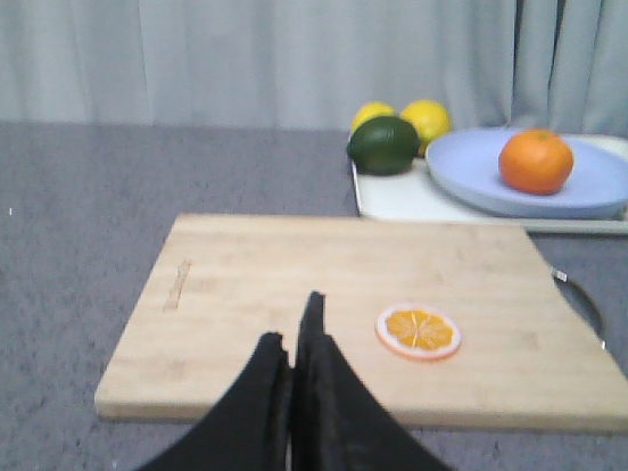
### Planning a pinch grasp on the orange at (535, 158): how wide is it?
7.2cm

